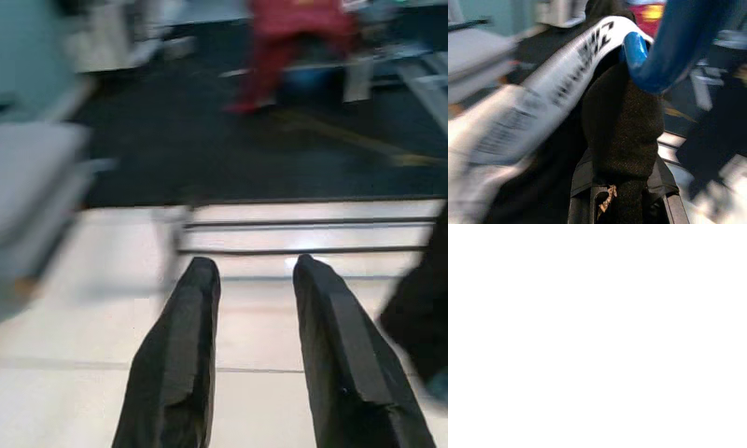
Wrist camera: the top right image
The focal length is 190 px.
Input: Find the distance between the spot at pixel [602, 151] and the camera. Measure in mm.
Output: 69 mm.
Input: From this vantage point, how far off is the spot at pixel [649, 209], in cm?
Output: 6.3 cm.
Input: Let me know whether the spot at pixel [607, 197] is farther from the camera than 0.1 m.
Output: No.
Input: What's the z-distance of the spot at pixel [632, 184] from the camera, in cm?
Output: 6.4 cm.
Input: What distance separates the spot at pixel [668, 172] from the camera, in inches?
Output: 2.9 in.
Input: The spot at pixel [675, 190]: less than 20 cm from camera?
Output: Yes.
